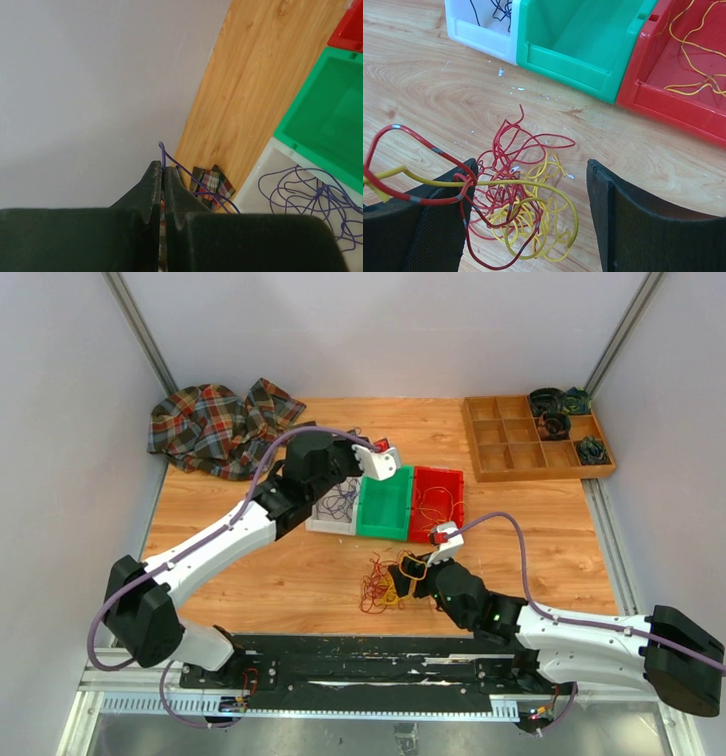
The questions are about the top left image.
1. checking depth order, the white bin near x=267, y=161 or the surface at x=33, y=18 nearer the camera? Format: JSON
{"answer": "white bin near x=267, y=161"}
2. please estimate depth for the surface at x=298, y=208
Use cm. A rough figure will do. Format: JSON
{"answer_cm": 36}
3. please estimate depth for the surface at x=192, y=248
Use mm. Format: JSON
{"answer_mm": 33}
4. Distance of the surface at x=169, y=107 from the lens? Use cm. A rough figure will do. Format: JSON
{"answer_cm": 58}
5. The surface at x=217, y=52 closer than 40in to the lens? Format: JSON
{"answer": true}
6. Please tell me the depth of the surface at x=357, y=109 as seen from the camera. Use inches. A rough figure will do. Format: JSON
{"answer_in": 13}
